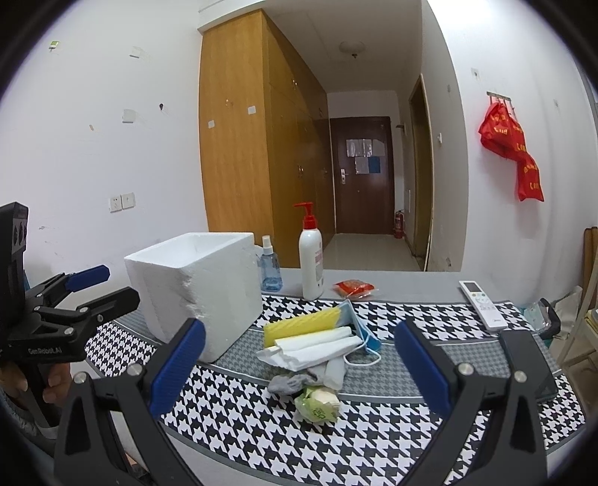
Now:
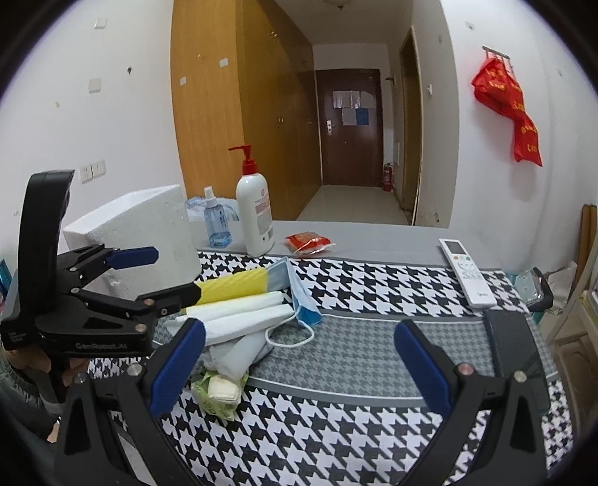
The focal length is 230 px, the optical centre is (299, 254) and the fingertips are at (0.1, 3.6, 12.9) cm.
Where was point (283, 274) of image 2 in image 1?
[345, 314]
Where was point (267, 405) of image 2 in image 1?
[352, 411]
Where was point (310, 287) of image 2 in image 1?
[364, 324]
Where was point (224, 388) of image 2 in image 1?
[330, 397]
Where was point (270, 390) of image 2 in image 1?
[353, 400]
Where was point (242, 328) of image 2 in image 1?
[329, 354]
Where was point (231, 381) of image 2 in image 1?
[332, 392]
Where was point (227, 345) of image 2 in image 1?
[320, 367]
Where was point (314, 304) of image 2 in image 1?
[374, 336]
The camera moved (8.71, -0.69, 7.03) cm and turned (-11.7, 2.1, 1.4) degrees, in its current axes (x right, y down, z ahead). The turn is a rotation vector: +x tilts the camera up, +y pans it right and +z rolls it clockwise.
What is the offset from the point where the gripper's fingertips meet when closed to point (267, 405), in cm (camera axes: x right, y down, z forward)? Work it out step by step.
Match in image 1: (352, 411)
Lens distortion: too large to triangulate
Estimated depth ≈ 17.8 cm
Right of the camera ≈ -3.0 cm
Down from the camera ≈ 14.0 cm
From the fingertips = (right, down, depth) - fingertips = (-3.0, 14.0, 17.8) - (0.1, 3.6, 12.9) = (-3.1, 10.4, 4.9) cm
Between the fingers? no
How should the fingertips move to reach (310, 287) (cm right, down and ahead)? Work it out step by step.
Match in image 1: (364, 324)
Lens distortion: too large to triangulate
Estimated depth ≈ 32.9 cm
Right of the camera = (x - centre x) × depth / focal length = (310 - 299) × 32.9 / 230 = 1.6 cm
Down from the camera = (y - centre y) × depth / focal length = (287 - 254) × 32.9 / 230 = 4.7 cm
From the fingertips = (right, down, depth) - fingertips = (1.6, 4.7, 32.9) - (0.1, 3.6, 12.9) = (1.5, 1.1, 20.0) cm
Between the fingers? no
